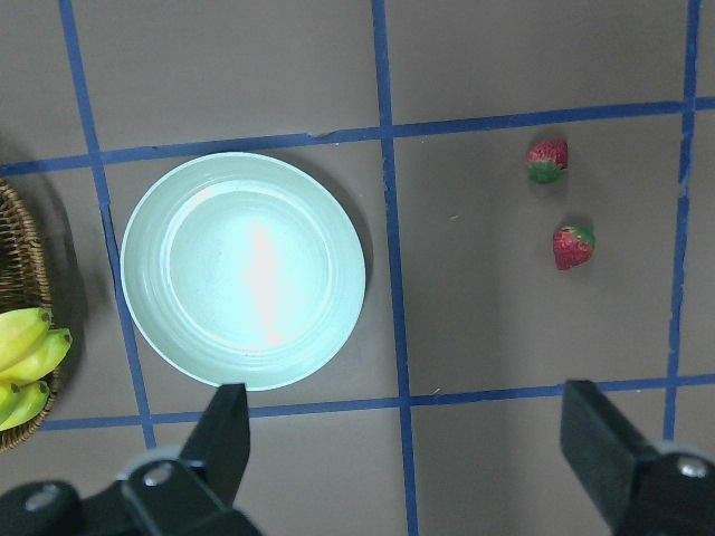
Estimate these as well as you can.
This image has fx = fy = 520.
If a report wrongly lists one of the strawberry at (547, 159) or the plate at (244, 261) as the smaller, which one does it list? the plate
If x were measured leftward from the right edge, which of the strawberry at (547, 159) and the image centre would have the higher x, the centre or the object? the centre
If the robot must push one through a tight opening, which is the riskier choice, the plate at (244, 261) or the strawberry at (547, 159)? the plate
With the gripper at the image centre, which of its sides is more likely to bump the plate at (244, 261), left or right? left
